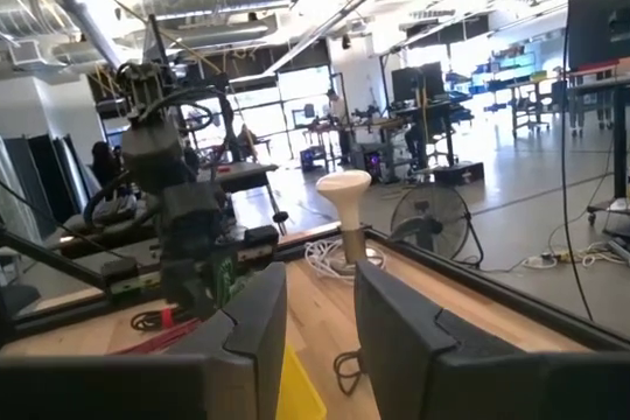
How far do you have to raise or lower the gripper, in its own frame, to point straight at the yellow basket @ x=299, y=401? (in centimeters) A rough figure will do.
You'd move 20 centimeters down.
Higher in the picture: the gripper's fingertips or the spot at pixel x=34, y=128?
The spot at pixel x=34, y=128 is higher in the picture.
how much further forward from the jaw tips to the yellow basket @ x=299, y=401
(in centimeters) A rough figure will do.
I'd say 14 centimeters.
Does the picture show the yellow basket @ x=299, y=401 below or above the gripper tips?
In the picture, the yellow basket @ x=299, y=401 is below the gripper tips.
